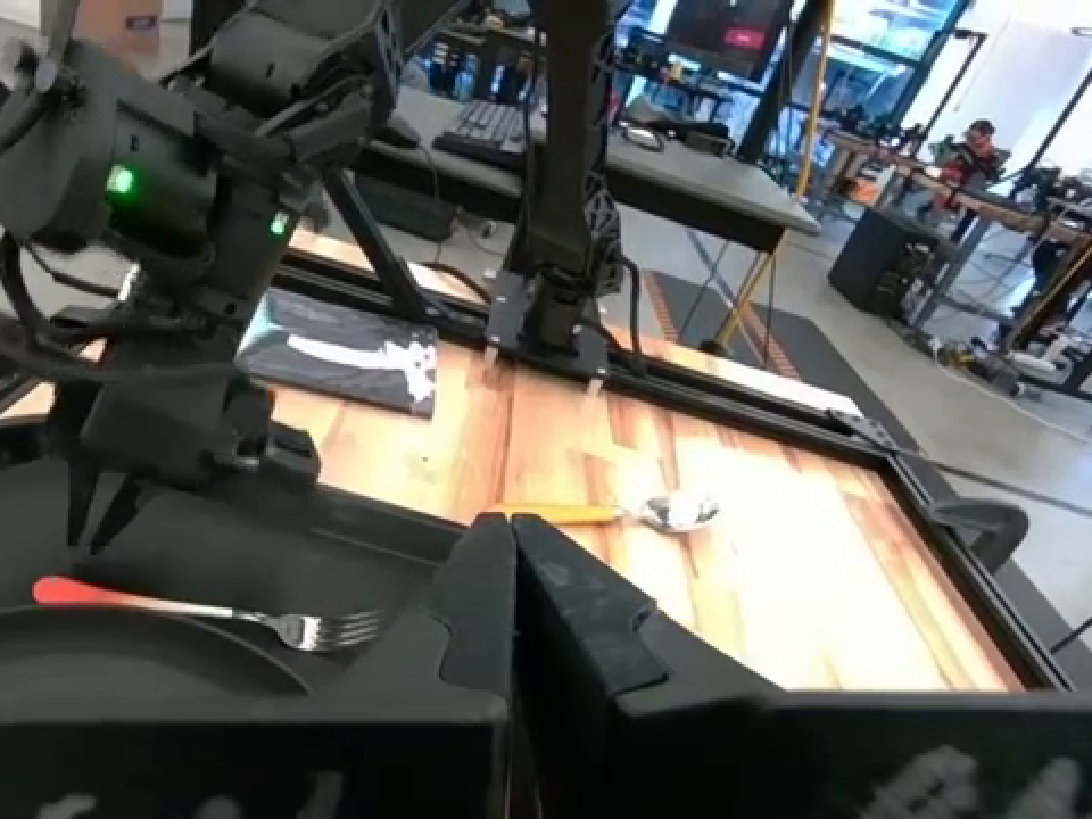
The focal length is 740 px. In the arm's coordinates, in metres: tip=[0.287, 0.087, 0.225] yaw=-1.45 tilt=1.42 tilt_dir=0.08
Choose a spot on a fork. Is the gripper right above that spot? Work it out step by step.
Fork: at (321, 635)
Spot straight below the gripper: below the picture
Error right in the picture ≈ -0.014 m
Error up in the picture ≈ 0.194 m
Picture right, in the arm's axes = (cos(yaw), sin(yaw)) = (cos(-1.45), sin(-1.45)) = (0.121, -0.993)
Picture up, in the arm's axes = (-sin(yaw), cos(yaw)) = (0.993, 0.121)
Move = error right × picture right + error up × picture up = -0.014 × (0.121, -0.993) + 0.194 × (0.993, 0.121) = (0.191, 0.037) m
Target = tip + move = (0.287, 0.087) + (0.191, 0.037) = (0.478, 0.124) m
Distance to move = √(0.191² + 0.037²) = 0.195 m
Lined up (within 0.02 m)? 0.195 ≥ 0.02, so no
